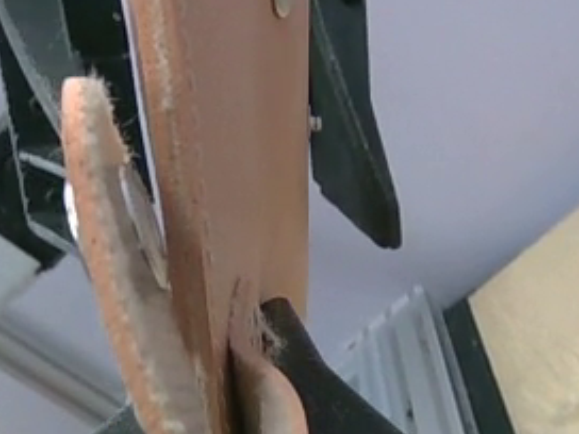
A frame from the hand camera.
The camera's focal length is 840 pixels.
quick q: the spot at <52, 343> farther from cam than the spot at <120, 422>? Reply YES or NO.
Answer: YES
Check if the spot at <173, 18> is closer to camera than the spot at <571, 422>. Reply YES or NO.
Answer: YES
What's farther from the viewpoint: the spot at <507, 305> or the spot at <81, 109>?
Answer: the spot at <507, 305>
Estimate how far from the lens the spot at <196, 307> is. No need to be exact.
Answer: 83 mm
